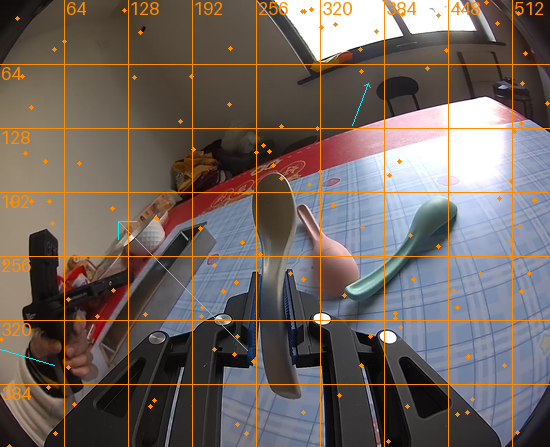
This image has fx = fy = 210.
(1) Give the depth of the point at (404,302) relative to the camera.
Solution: 0.125 metres
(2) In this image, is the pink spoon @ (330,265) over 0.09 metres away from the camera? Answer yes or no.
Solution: yes
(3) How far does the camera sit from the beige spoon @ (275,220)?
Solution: 0.139 metres
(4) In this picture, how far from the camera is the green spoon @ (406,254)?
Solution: 0.148 metres
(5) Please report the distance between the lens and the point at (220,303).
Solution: 0.233 metres
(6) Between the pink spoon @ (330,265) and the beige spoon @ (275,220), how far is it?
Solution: 0.068 metres
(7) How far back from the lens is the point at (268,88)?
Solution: 1.060 metres
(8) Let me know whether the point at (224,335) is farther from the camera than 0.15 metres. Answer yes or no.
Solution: no
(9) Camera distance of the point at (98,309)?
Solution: 0.476 metres
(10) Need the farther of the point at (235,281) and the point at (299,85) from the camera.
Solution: the point at (299,85)
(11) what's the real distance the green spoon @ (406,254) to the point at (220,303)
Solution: 0.201 metres
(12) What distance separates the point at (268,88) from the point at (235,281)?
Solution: 1.200 metres
